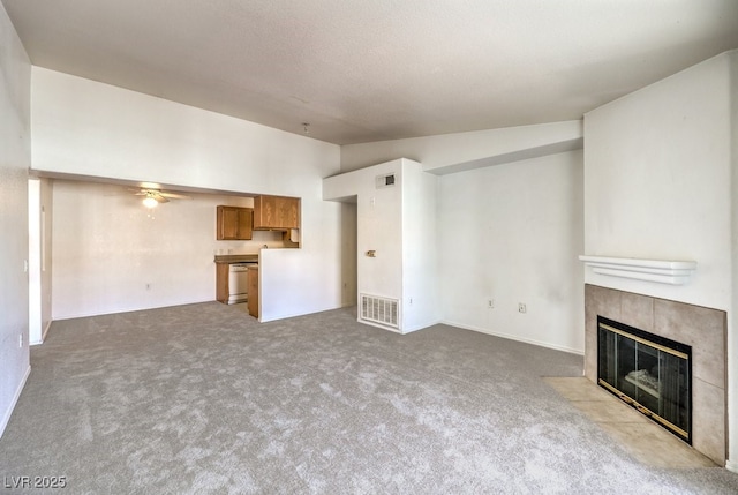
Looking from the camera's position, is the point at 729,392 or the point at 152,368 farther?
the point at 152,368

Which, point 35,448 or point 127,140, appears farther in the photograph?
point 127,140

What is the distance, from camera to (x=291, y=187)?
527 centimetres

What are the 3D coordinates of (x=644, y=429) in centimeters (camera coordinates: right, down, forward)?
(193, 128, 217)

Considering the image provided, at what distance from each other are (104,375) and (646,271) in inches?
186

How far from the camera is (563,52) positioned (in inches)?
83.3

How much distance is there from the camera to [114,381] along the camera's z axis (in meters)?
2.83

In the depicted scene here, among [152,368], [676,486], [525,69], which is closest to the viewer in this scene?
[676,486]

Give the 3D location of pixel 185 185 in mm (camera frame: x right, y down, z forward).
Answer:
(-2485, -841, 4164)

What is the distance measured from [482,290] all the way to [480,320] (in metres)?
0.44

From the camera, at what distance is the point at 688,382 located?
204cm

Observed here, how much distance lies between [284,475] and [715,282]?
283 centimetres

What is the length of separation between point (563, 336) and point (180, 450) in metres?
3.91

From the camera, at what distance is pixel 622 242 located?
103 inches

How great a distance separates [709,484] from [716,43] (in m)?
2.53

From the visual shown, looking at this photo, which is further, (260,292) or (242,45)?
(260,292)

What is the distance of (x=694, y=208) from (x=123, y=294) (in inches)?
300

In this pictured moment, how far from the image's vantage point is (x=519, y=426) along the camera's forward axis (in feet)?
7.07

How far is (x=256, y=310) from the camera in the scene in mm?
5316

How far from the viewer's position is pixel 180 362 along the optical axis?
3281 millimetres

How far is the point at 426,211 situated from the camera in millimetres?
4660

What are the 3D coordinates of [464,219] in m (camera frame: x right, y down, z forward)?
(1.41, -0.41, 4.58)

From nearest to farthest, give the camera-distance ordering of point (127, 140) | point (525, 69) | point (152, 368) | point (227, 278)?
point (525, 69) → point (152, 368) → point (127, 140) → point (227, 278)
